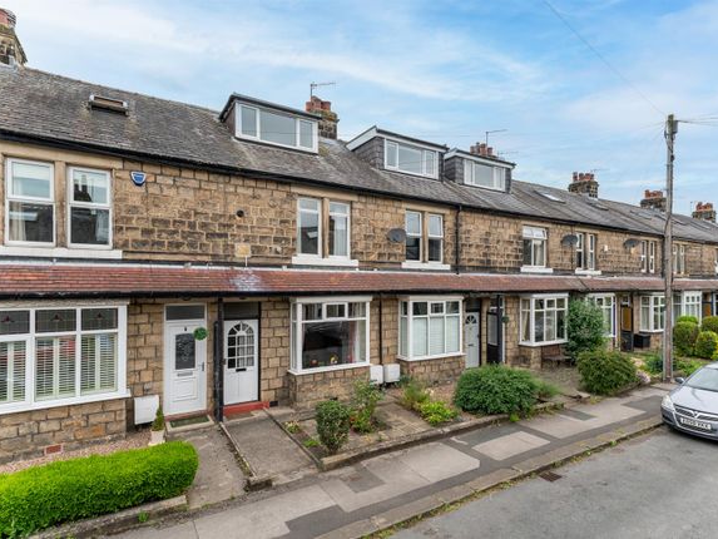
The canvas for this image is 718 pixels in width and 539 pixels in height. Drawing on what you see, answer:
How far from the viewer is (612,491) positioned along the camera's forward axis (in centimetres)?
623

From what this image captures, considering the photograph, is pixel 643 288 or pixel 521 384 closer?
pixel 521 384

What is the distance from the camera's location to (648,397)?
1126 centimetres

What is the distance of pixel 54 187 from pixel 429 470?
926cm

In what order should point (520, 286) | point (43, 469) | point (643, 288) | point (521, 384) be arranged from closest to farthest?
1. point (43, 469)
2. point (521, 384)
3. point (520, 286)
4. point (643, 288)

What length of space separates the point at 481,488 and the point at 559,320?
1128 centimetres

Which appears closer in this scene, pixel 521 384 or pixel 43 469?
pixel 43 469

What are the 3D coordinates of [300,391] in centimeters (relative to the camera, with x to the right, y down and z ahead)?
(-149, 312, 992)

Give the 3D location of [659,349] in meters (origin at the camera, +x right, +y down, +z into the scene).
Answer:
(15.27, 4.03, 19.03)

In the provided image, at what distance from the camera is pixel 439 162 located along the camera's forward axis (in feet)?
51.3

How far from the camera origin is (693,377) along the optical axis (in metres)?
9.48

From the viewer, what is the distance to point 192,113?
12418 mm

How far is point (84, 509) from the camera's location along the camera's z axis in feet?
17.3

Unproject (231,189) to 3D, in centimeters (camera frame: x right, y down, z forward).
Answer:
(-322, -202, 989)

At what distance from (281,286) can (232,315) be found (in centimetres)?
149

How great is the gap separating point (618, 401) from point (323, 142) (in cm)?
1307

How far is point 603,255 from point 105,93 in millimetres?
20630

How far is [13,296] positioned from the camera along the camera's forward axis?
688cm

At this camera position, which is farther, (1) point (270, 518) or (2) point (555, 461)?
(2) point (555, 461)

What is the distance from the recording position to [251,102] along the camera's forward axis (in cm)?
1182

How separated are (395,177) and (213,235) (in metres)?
7.13

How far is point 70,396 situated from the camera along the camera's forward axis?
7736mm

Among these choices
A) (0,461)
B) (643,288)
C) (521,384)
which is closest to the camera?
(0,461)
